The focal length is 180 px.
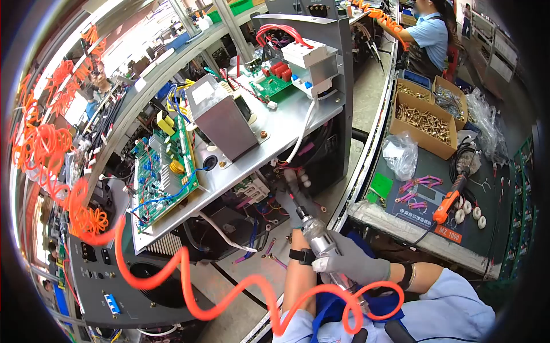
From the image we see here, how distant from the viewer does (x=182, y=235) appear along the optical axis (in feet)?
1.492

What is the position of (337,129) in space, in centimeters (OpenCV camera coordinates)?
(13.9, -8.1, 37.3)

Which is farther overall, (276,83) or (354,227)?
(354,227)

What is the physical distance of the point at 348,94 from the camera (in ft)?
0.805

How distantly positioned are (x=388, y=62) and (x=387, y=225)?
874mm

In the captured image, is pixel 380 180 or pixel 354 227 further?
pixel 354 227

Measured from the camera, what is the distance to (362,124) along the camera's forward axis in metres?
0.571

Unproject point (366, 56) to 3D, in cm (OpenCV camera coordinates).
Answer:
(51.0, -60.5, 74.2)

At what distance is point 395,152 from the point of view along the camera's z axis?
0.448m

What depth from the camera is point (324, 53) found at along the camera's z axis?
0.199 m

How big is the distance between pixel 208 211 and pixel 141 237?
166 millimetres

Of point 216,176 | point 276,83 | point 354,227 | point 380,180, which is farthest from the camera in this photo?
point 354,227

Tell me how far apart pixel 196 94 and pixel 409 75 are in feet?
2.875

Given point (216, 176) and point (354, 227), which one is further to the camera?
point (354, 227)

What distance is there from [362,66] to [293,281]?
3.256 ft

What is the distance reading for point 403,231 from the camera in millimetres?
352

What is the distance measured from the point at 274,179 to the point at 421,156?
1.567 feet

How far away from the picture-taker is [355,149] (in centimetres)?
54.1

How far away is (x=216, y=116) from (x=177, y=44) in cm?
70.4

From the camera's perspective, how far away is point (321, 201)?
19.35 inches

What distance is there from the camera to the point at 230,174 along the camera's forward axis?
264mm

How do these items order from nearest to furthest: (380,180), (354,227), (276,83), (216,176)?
(216,176), (276,83), (380,180), (354,227)

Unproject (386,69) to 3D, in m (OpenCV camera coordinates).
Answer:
(0.578, -0.497, 0.676)
